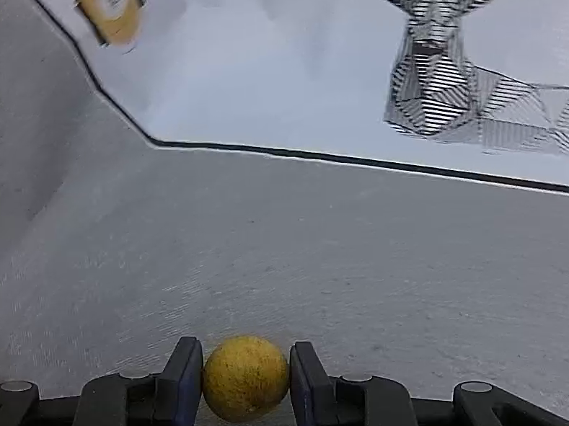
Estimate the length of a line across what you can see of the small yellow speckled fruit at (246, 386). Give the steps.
True size ≈ 2.1 cm
Edges: (246, 335), (246, 422)
Size in the image = 422 - 335 = 87 px
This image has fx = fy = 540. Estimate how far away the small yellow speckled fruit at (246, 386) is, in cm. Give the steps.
Distance from the camera = focal length × true size / size in the image = 540 × 2.1 / 87 = 13.0 cm
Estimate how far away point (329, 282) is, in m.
0.224
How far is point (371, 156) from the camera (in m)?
0.278
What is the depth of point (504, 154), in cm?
25.6
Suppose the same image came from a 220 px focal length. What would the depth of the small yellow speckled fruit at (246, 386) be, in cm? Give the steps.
Distance from the camera = focal length × true size / size in the image = 220 × 2.1 / 87 = 5.3 cm
